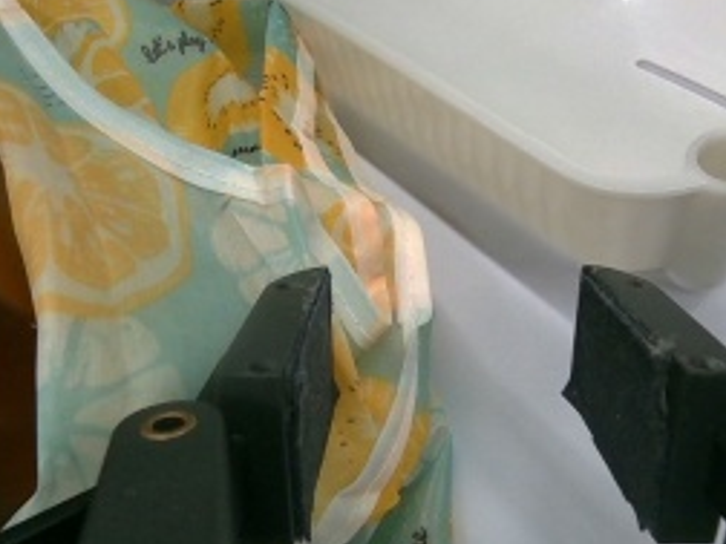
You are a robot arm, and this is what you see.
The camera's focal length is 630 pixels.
Question: Which one is more distant from the lens: the surface at (131, 107) or the surface at (44, 116)?
Answer: The surface at (131, 107) lies farther out.

Question: Determine the distance from the surface at (151, 295) to the surface at (476, 456).
Answer: 3.2 inches or so.

Question: What's the distance between the surface at (44, 116) and the surface at (315, 191)?
Answer: Somewhere around 2.1 inches.

Question: Looking at this photo, what's the depth of the surface at (476, 456)?
Answer: Roughly 5.6 inches.

Question: depth from camera for the surface at (652, 130)
Answer: Estimated at 6.9 inches.

Question: nearer the camera? the surface at (151, 295) or the surface at (499, 225)
Answer: I'd say the surface at (151, 295).

Question: How far is the surface at (315, 191) from where the picture was taken?
Answer: 5.1 inches.

